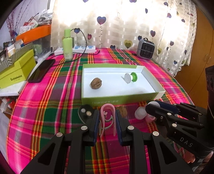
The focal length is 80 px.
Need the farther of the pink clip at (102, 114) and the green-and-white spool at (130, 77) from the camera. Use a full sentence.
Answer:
In this photo, of the pink clip at (102, 114) and the green-and-white spool at (130, 77), the more distant one is the green-and-white spool.
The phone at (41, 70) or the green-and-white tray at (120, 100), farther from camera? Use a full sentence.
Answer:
Depth comparison of the phone at (41, 70) and the green-and-white tray at (120, 100): the farther is the phone.
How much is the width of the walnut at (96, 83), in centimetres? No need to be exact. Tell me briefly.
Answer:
In reality, the walnut at (96, 83) is 3 cm wide.
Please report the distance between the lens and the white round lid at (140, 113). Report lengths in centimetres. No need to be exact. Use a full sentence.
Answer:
Seen from the camera, the white round lid at (140, 113) lies at a depth of 17 cm.
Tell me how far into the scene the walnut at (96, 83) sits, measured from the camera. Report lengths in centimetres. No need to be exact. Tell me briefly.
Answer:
The walnut at (96, 83) sits 21 cm from the camera.
